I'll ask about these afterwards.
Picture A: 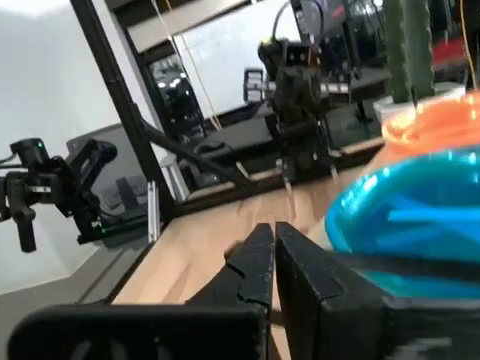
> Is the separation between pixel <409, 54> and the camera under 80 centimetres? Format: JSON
{"result": true}
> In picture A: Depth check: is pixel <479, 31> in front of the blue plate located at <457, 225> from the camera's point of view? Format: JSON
{"result": false}
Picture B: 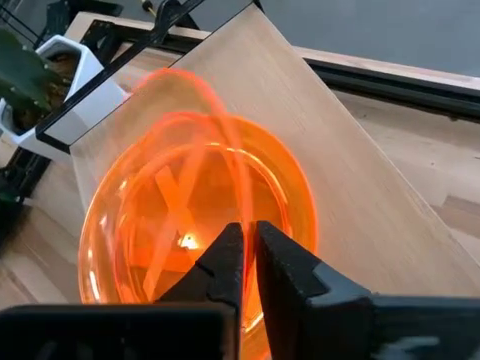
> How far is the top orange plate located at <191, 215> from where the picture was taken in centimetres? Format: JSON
{"result_cm": 19.4}
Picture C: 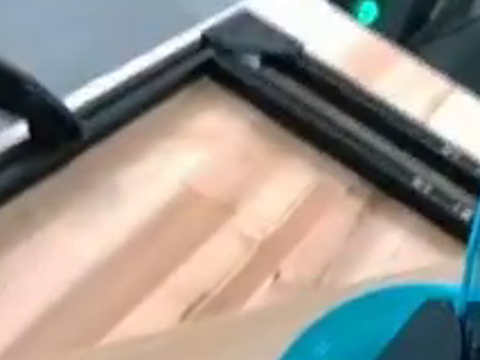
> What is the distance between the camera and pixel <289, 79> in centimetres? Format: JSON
{"result_cm": 57.5}
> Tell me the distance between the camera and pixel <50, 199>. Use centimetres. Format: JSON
{"result_cm": 46.0}
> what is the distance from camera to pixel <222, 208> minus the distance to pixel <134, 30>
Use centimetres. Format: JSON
{"result_cm": -150.0}
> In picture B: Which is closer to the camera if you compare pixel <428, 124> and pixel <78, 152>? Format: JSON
{"result": "pixel <78, 152>"}
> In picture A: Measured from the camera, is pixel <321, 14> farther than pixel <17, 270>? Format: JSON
{"result": false}
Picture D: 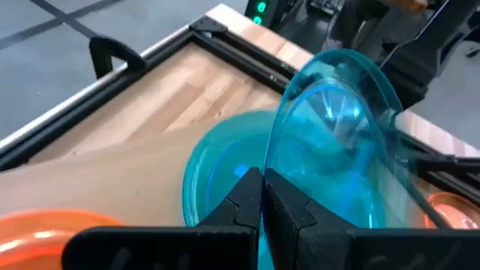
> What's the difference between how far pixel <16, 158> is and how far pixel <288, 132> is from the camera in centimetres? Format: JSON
{"result_cm": 15.2}
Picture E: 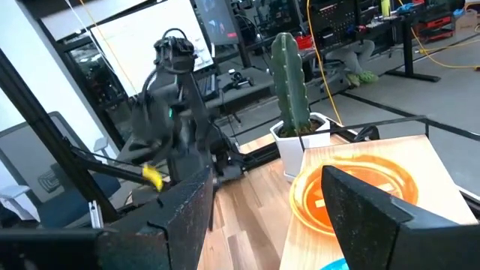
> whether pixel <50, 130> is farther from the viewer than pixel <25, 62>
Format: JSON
{"result": false}
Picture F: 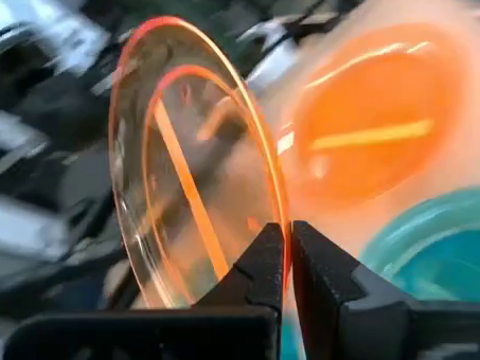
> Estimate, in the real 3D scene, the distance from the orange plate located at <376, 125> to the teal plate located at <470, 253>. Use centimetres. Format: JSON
{"result_cm": 11.5}
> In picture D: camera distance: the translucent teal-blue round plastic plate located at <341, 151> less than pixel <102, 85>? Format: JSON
{"result": true}
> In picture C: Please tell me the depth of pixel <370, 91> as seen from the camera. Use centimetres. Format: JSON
{"result_cm": 60.6}
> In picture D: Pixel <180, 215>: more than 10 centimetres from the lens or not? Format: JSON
{"result": true}
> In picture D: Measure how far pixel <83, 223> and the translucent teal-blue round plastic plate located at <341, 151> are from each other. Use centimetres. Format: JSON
{"result_cm": 16.4}
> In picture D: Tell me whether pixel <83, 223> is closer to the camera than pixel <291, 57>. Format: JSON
{"result": true}
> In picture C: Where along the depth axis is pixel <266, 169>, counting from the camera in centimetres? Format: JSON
{"result_cm": 52.0}
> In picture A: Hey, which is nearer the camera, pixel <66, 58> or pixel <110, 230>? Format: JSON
{"result": "pixel <110, 230>"}
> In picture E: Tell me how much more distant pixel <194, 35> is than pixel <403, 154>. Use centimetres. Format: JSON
{"result_cm": 283.3}
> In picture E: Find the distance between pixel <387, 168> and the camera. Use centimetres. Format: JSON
{"result_cm": 34.2}
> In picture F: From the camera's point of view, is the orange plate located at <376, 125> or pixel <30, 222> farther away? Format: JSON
{"result": "pixel <30, 222>"}
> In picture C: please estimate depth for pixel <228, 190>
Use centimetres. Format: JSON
{"result_cm": 49.7}
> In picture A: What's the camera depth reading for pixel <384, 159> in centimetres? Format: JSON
{"result_cm": 31.2}
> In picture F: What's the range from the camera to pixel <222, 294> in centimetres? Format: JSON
{"result_cm": 6.2}
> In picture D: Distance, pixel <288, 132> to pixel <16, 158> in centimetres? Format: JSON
{"result_cm": 33.6}
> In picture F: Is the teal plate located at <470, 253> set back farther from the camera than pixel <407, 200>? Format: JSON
{"result": false}
